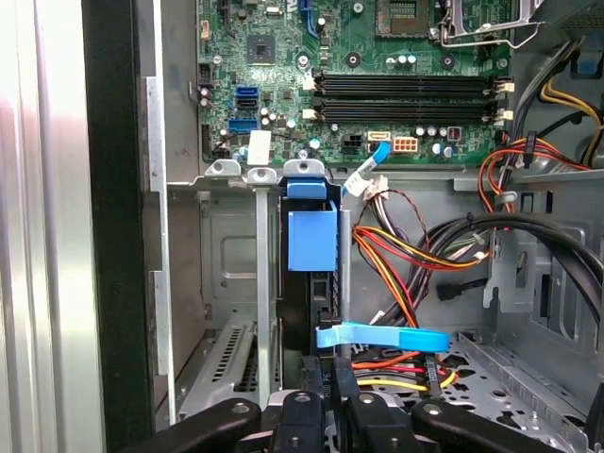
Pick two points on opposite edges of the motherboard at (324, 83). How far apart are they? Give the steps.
True size ≈ 23.7 cm
Edges: (198, 83), (512, 83)
Apparent size = 512 - 198 = 314 px
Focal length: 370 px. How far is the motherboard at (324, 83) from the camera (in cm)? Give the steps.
Distance = focal length * true size / apparent size = 370 * 23.7 / 314 = 27.9 cm
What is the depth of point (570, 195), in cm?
23.1
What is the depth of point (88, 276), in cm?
32.0
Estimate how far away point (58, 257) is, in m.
0.317
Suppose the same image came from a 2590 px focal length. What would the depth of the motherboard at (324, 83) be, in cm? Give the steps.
Distance = focal length * true size / apparent size = 2590 * 23.7 / 314 = 195.5 cm
